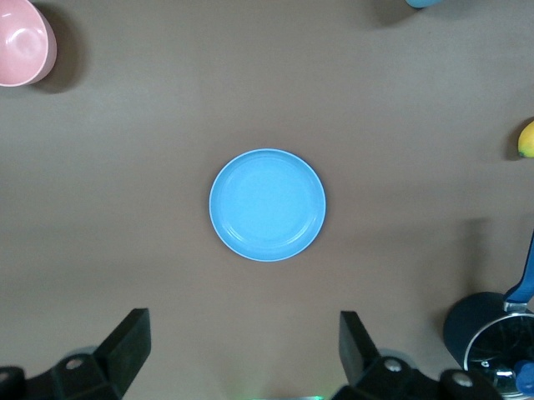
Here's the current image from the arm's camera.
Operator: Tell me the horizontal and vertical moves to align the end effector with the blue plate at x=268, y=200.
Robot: The lateral and vertical move bringing the gripper in line with the blue plate at x=268, y=200 is 0.5 inches to the right and 0.6 inches up.
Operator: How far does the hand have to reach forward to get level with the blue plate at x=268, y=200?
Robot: In the pointing direction, the distance still to close between the jaws and the blue plate at x=268, y=200 is 16.1 inches.
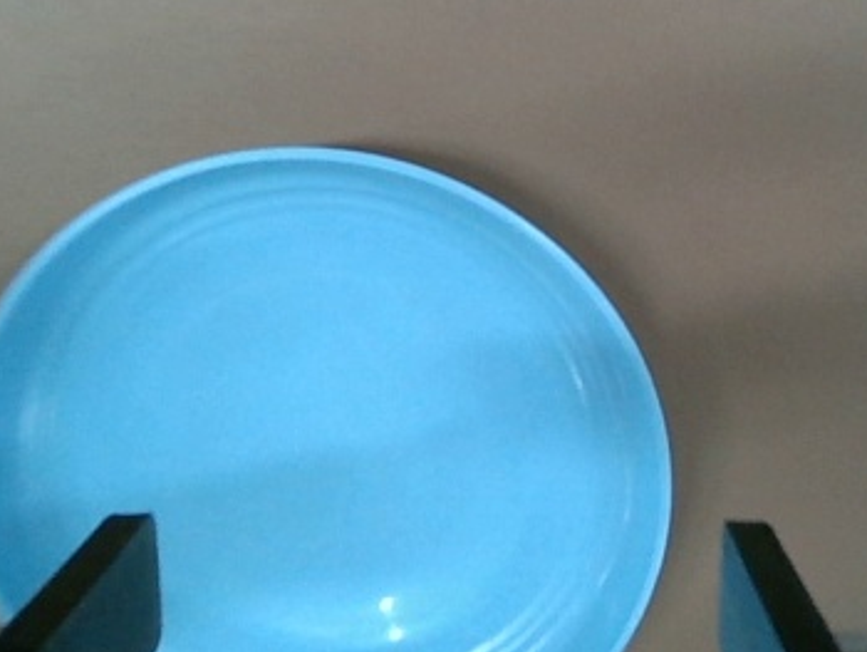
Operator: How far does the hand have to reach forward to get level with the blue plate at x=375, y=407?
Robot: In the pointing direction, the distance still to close between the jaws and the blue plate at x=375, y=407 is 4.6 inches.
